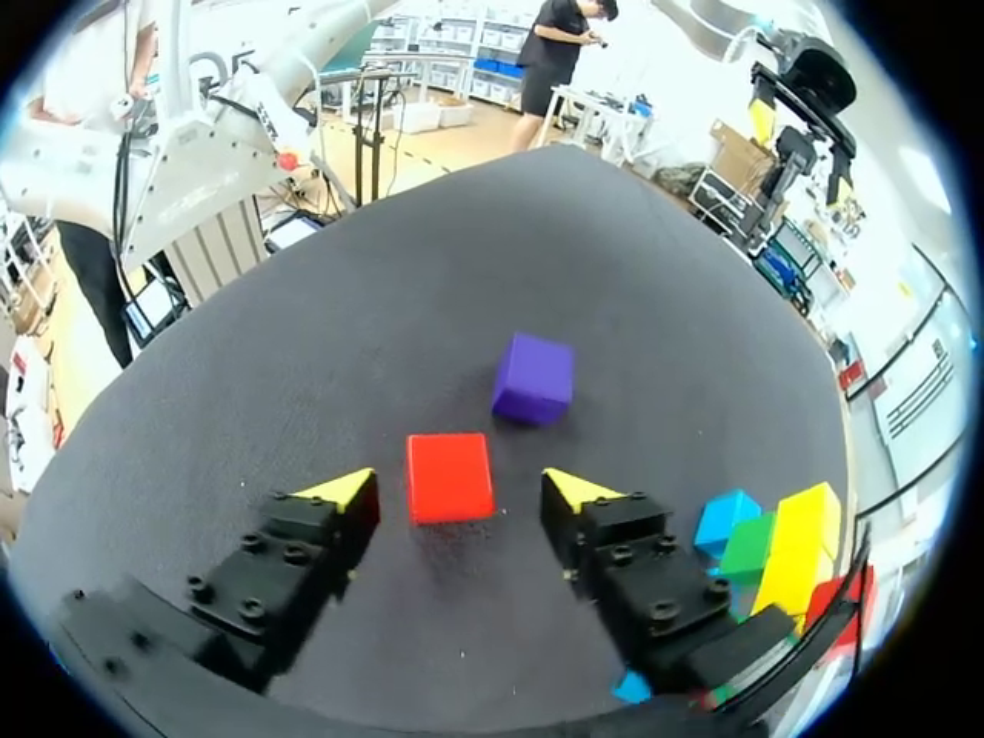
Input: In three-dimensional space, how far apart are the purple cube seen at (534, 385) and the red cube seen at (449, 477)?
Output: 0.053 m
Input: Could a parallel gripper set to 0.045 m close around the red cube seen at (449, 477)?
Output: Yes
